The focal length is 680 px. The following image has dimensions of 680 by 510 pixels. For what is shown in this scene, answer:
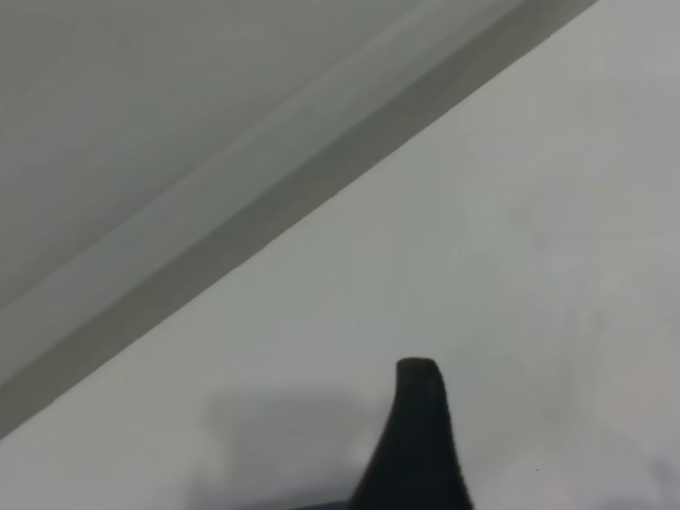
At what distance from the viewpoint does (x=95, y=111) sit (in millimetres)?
351

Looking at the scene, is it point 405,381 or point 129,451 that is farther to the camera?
point 129,451

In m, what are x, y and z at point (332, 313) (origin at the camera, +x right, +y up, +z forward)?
(-0.005, -0.040, 0.468)

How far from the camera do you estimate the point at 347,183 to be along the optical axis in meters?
0.521

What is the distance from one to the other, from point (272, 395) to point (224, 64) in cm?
21.0

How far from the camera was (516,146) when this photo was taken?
531 millimetres

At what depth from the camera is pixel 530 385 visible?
464mm

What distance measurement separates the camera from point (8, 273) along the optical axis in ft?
1.315

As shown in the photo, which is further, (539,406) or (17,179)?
(539,406)

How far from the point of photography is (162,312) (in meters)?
0.476

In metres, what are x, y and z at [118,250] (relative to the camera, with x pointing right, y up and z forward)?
(-0.150, 0.003, 0.463)

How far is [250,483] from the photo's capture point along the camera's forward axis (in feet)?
1.397

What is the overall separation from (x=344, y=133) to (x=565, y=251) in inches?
7.77

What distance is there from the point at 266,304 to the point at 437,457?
380 mm

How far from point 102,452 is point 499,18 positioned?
1.540 ft

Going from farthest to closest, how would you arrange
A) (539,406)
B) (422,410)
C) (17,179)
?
(539,406)
(17,179)
(422,410)

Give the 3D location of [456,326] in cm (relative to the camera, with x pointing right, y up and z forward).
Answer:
(8.1, -5.0, 47.4)

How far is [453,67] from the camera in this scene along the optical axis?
587mm

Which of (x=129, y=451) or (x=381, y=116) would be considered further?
(x=381, y=116)

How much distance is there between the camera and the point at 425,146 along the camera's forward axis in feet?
1.715

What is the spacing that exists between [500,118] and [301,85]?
16.6cm

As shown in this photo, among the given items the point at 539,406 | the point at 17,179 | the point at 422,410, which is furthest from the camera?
the point at 539,406

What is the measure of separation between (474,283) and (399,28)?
8.05 inches
